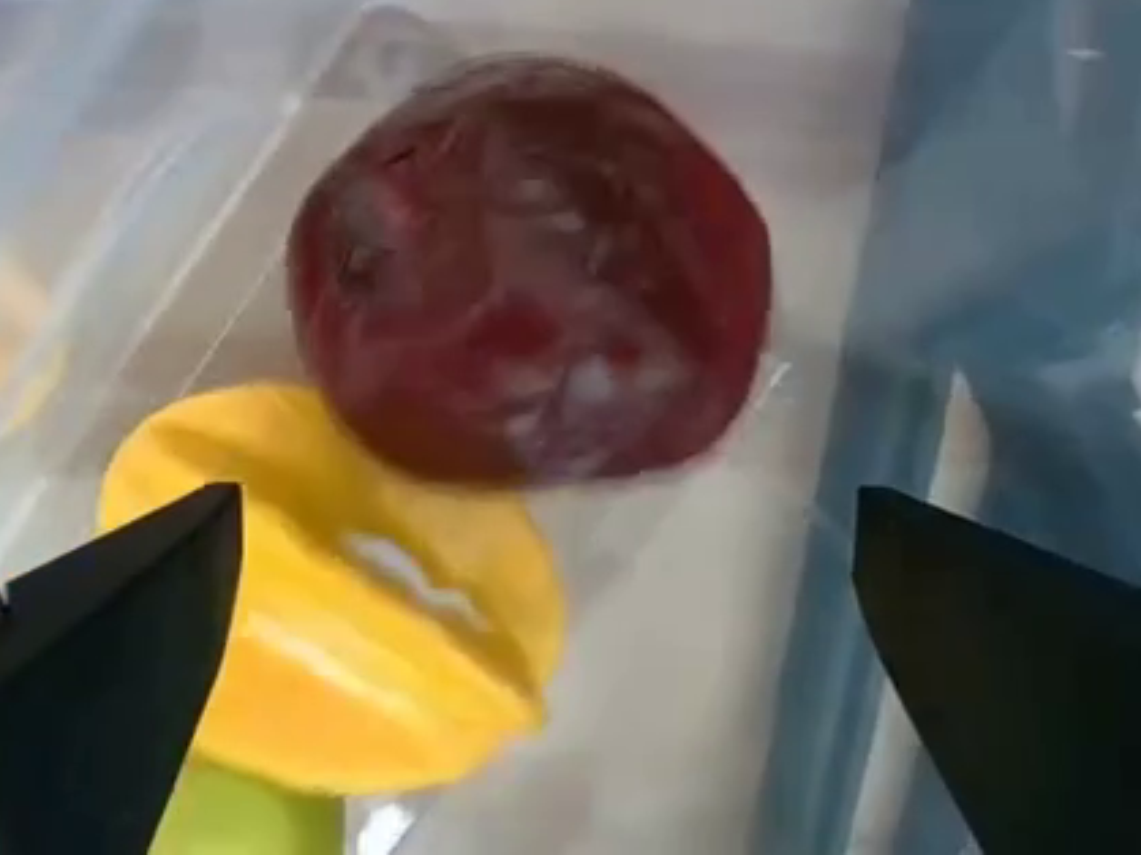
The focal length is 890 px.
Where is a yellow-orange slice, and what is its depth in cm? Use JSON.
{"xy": [388, 624], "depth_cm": 16.0}
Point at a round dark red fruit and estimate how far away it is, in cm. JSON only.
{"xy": [535, 270], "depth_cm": 12.9}
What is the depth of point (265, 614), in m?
0.159
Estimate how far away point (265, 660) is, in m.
0.160
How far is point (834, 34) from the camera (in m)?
0.213
